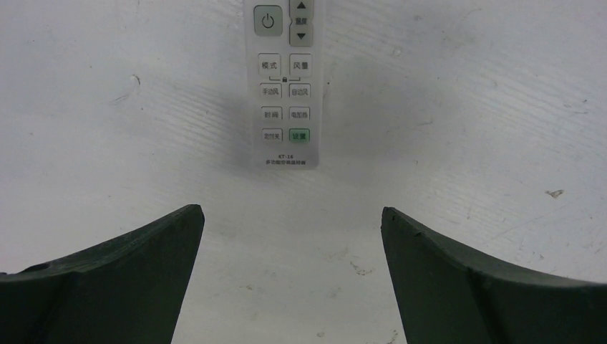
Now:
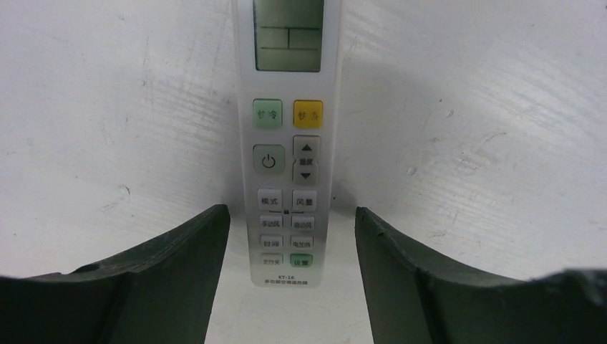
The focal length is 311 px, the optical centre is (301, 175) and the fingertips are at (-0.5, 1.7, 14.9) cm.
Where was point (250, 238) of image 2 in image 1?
[252, 111]
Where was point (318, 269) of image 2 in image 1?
[315, 144]
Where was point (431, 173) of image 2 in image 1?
[415, 53]
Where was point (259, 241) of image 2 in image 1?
[260, 113]
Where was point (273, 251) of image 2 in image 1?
[273, 126]
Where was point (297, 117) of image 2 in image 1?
out of view
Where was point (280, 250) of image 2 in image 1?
[279, 123]
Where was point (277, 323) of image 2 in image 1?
[278, 231]
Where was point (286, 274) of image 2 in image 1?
[286, 153]
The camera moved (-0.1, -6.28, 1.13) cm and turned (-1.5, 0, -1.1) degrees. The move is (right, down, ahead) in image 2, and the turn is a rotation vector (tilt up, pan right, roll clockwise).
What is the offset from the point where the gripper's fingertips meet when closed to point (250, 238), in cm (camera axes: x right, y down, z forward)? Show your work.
Same point in image 1: (252, 111)
Lens distortion: small
Without the rotation = (252, 111) rotated by (1.5, 0, 1.1) degrees = (253, 102)
Parallax in y = 102 − 238 = -136 px
Pixels from centre = 102 − 175 = -73 px
Depth = (focal length × move down − pixels from centre × move ahead) ÷ parallax = (311 × (-6.28) − (-73) × 1.13) ÷ (-136) = (-1953.08 − (-82.49)) ÷ (-136) = -1870.59 ÷ (-136) = 13.8 cm
Right of the camera = (x − centre x) × depth ÷ focal length = (250 − 301) × 13.8 ÷ 311 = -2.3 cm
Down from the camera = (y − centre y) × depth ÷ focal length = (238 − 175) × 13.8 ÷ 311 = 2.8 cm
From the fingertips = (right, down, depth) − fingertips = (-2.3, 2.8, 13.8) − (-0.5, 1.7, 14.9) = (-1.8, 1.1, -1.1) cm
Between the fingers? yes
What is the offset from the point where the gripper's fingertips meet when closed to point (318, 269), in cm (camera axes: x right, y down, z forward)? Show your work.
Same point in image 1: (315, 144)
Lens distortion: small
Without the rotation = (315, 144) rotated by (1.5, 0, 1.1) degrees = (316, 136)
Parallax in y = 136 − 269 = -133 px
Pixels from centre = 136 − 175 = -39 px
Depth = (focal length × move down − pixels from centre × move ahead) ÷ parallax = (311 × (-6.28) − (-39) × 1.13) ÷ (-133) = (-1953.08 − (-44.07)) ÷ (-133) = -1909.01 ÷ (-133) = 14.4 cm
Right of the camera = (x − centre x) × depth ÷ focal length = (318 − 301) × 14.4 ÷ 311 = 0.8 cm
Down from the camera = (y − centre y) × depth ÷ focal length = (269 − 175) × 14.4 ÷ 311 = 4.4 cm
From the fingertips = (right, down, depth) − fingertips = (0.8, 4.4, 14.4) − (-0.5, 1.7, 14.9) = (1.3, 2.7, -0.5) cm
Between the fingers? maybe
